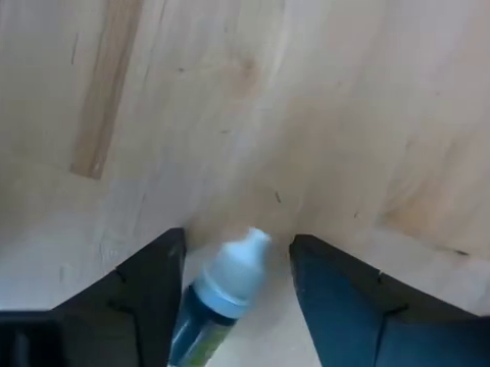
- how much do i slide the jaws over and up or down so they're lined up on the small bottle located at (222, 292)
In m, please.
- 0.006m left, 0.011m down.
- how far away is the small bottle located at (222, 292) from the camera in this shot
Options: 0.103m | 0.152m
- 0.103m
